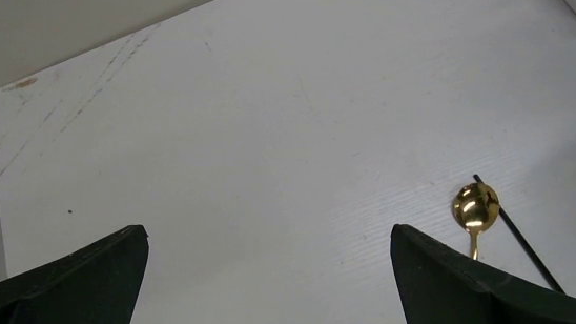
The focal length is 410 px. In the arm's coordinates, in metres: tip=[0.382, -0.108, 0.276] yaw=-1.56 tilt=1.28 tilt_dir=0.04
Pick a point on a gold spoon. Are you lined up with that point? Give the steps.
Gold spoon: pixel (475, 206)
Going straight down, the gripper lands at: (311, 310)
Error right in the image ≈ 0.161 m
Error up in the image ≈ 0.090 m
Image right, in the arm's axes = (cos(yaw), sin(yaw)) = (cos(-1.56), sin(-1.56)) = (0.011, -1.000)
Image up, in the arm's axes = (-sin(yaw), cos(yaw)) = (1.000, 0.011)
Move = error right · image right + error up · image up = 0.161 · (0.011, -1.000) + 0.090 · (1.000, 0.011) = (0.092, -0.160) m
Goal = tip + move = (0.382, -0.108) + (0.092, -0.160) = (0.474, -0.268) m
Distance to move = √(0.092² + (-0.160)²) = 0.185 m
Lined up (within 0.02 m)? 0.185 ≥ 0.02, so no
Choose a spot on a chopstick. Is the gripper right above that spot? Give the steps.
Chopstick: pixel (525, 244)
Going straight down, the gripper lands at: (311, 310)
Error right in the image ≈ 0.204 m
Error up in the image ≈ 0.054 m
Image right, in the arm's axes = (cos(yaw), sin(yaw)) = (cos(-1.56), sin(-1.56)) = (0.011, -1.000)
Image up, in the arm's axes = (-sin(yaw), cos(yaw)) = (1.000, 0.011)
Move = error right · image right + error up · image up = 0.204 · (0.011, -1.000) + 0.054 · (1.000, 0.011) = (0.056, -0.203) m
Goal = tip + move = (0.382, -0.108) + (0.056, -0.203) = (0.438, -0.311) m
Distance to move = √(0.056² + (-0.203)²) = 0.211 m
Lined up (within 0.02 m)? 0.211 ≥ 0.02, so no
